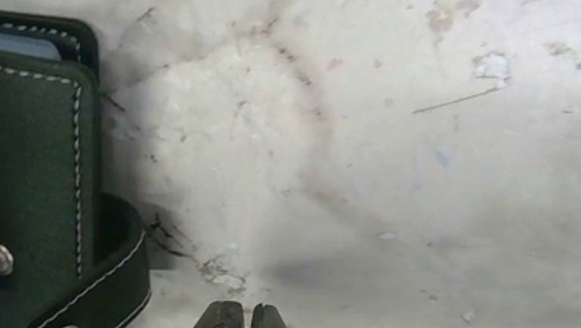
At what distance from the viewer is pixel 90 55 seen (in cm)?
14.6

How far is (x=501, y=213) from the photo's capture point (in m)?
0.144

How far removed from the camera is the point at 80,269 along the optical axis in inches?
5.94

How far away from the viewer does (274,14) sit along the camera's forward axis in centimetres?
13.8

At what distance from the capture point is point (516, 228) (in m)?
0.145

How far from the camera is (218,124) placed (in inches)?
5.88

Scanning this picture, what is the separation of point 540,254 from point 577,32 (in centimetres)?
4.8

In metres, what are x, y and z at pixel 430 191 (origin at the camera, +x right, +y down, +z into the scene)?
(0.031, 0.006, 0.146)

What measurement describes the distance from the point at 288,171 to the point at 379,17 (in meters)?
0.039

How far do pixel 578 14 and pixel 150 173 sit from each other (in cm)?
9.7

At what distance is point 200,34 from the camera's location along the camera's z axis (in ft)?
0.467

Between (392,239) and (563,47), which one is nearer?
(563,47)

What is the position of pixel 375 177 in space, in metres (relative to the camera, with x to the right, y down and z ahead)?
(0.019, 0.003, 0.147)

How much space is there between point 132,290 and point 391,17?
3.31 inches

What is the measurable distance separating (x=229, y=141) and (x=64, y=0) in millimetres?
47

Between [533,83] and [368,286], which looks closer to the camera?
[533,83]

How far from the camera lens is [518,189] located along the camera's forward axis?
142 mm

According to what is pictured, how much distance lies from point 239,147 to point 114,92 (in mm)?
31

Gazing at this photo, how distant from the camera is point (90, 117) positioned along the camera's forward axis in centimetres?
13.6

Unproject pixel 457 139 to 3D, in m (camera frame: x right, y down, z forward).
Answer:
(0.035, -0.005, 0.140)
